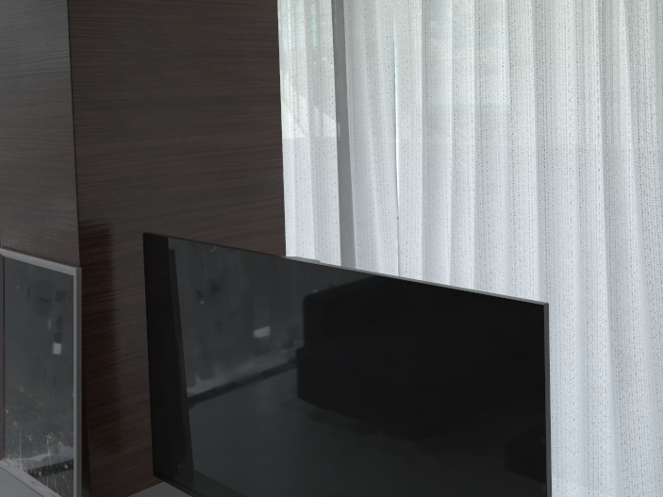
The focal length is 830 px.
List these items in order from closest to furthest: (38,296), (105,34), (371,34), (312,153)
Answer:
(105,34) → (38,296) → (371,34) → (312,153)

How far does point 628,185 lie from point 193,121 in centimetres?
143

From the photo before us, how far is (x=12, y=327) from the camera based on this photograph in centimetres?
261

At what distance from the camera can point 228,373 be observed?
2155 mm

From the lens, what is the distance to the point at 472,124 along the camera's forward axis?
10.4 ft

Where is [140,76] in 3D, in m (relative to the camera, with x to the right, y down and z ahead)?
(-0.56, -0.50, 2.37)

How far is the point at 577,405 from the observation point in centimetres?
308

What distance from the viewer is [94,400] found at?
2398 mm

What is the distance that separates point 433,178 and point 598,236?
0.66 meters

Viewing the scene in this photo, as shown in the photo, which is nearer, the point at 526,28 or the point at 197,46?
the point at 197,46

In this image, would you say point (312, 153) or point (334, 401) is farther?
point (312, 153)

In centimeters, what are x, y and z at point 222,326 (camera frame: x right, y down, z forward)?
(-28, 20, 215)

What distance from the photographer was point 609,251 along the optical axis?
281cm

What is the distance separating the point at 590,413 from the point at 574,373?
14 centimetres

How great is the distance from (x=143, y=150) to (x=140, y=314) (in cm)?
49

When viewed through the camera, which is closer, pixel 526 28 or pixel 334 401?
pixel 334 401

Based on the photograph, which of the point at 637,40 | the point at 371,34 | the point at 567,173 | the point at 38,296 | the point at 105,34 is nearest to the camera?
the point at 105,34

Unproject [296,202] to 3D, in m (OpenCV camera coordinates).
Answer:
(-0.16, -0.21, 3.82)

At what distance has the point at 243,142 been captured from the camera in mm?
2690

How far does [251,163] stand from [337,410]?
1.07 m

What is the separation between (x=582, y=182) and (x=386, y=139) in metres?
0.87

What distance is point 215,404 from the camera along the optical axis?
221cm

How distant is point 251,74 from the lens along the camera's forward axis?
8.79 ft
